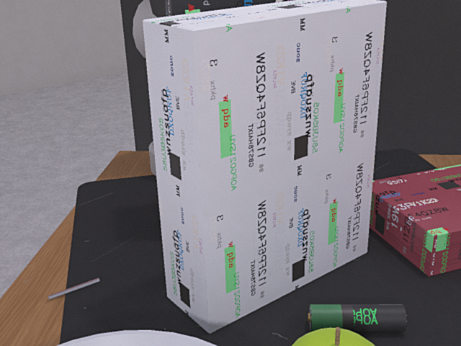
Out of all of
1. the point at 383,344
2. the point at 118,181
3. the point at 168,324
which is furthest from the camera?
the point at 118,181

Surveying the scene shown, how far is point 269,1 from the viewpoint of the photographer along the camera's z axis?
17.58 inches

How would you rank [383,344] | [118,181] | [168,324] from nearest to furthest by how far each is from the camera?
[383,344] → [168,324] → [118,181]

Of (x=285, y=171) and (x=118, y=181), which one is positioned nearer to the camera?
(x=285, y=171)

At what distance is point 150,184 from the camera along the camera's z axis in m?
0.633

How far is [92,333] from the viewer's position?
15.73 inches

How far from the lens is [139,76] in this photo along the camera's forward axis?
2.656ft

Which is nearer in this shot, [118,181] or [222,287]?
[222,287]

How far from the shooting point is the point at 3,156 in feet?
8.275

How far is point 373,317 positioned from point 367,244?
10.9cm

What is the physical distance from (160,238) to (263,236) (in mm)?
152

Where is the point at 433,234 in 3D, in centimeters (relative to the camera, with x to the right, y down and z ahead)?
(15.8, 4.8, 43.7)

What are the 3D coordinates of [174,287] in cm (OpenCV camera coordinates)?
(-4.2, 8.6, 42.0)

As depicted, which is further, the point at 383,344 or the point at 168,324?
the point at 168,324

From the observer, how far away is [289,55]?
0.361 metres

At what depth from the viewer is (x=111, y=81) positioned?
3756mm

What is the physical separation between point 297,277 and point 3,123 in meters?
2.843

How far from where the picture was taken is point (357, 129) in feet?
1.401

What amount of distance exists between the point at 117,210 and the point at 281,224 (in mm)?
228

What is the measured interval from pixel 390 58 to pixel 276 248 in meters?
0.448

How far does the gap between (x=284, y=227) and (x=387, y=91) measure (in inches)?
17.25

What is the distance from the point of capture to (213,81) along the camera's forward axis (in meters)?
0.330

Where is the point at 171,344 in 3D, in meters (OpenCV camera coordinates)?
(-0.035, 0.103, 0.334)
